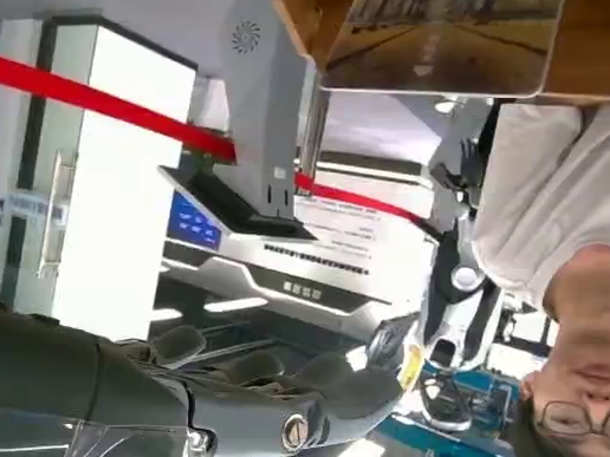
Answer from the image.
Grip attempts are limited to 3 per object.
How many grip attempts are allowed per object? Up to 3 grip attempts are allowed per object.
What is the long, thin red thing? A red strap or barrier tape
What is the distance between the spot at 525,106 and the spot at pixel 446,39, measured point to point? 76 cm
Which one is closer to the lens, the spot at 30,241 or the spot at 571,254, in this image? The spot at 571,254
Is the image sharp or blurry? Somewhat blurry
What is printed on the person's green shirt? The shirt is white, not green
